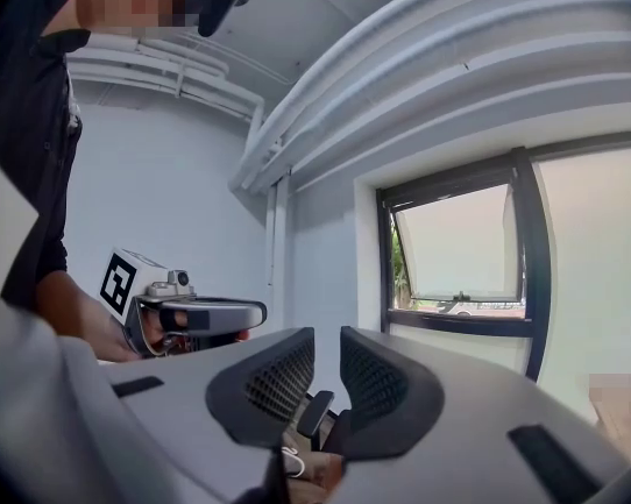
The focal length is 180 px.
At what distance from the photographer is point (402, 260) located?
4.164ft

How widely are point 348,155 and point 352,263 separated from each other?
29.17 inches

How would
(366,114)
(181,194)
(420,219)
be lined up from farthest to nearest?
(181,194)
(420,219)
(366,114)

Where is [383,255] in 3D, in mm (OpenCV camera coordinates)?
(469, 27, 1166)

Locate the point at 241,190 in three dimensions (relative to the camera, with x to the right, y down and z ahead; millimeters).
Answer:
(-772, -632, 1704)

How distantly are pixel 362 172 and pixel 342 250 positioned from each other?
20.15 inches

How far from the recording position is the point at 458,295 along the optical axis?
1.02 metres

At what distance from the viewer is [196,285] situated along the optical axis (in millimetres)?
1416

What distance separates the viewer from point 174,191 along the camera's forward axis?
1.30m

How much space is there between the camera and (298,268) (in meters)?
1.54

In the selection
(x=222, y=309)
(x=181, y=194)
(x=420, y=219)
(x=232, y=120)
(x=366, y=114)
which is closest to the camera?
(x=222, y=309)

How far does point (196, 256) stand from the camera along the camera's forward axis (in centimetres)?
142.7

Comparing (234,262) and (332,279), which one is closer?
(332,279)

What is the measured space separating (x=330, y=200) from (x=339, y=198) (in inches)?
3.92

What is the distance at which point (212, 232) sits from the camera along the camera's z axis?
1521mm

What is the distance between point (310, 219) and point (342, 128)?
0.76 m

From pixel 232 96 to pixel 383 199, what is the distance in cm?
168.8

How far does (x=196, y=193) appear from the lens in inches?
56.14

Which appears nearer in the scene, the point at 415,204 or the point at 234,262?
the point at 415,204

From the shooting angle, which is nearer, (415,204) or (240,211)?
(415,204)

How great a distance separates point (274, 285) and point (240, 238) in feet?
2.15

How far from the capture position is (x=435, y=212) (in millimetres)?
1040

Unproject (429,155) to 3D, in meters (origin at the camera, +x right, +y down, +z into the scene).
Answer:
(0.578, -0.493, 0.726)
